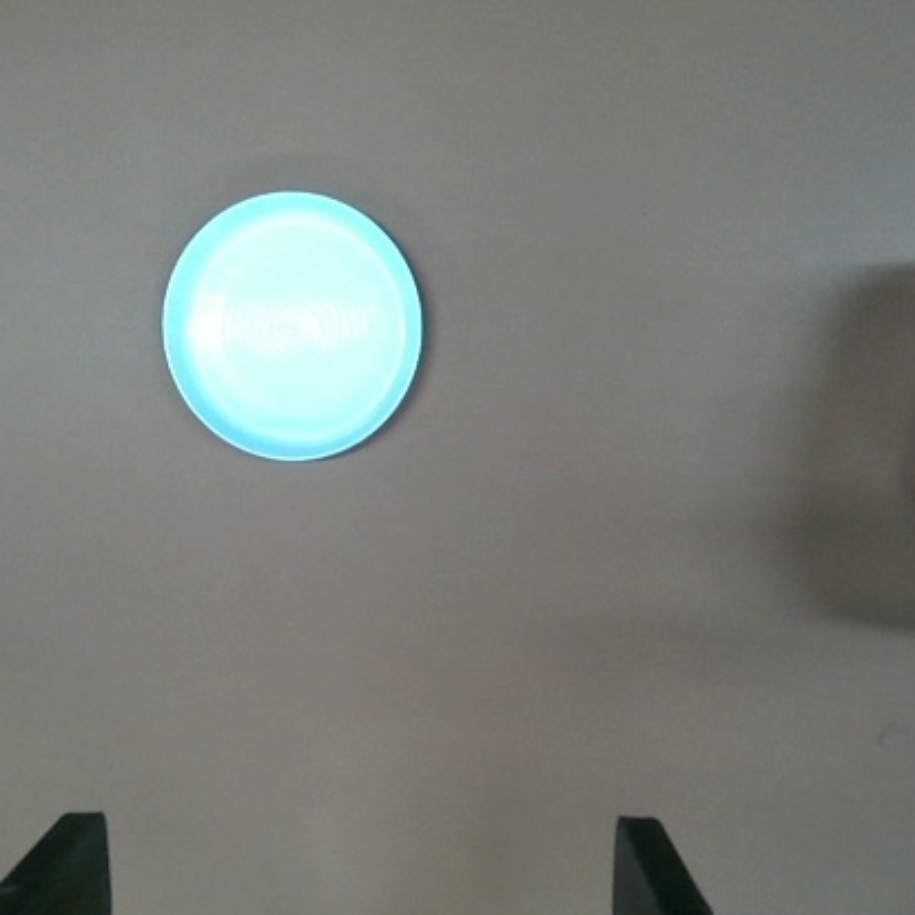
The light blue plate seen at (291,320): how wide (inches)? 7.3 in
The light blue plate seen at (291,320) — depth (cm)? 61.5 cm
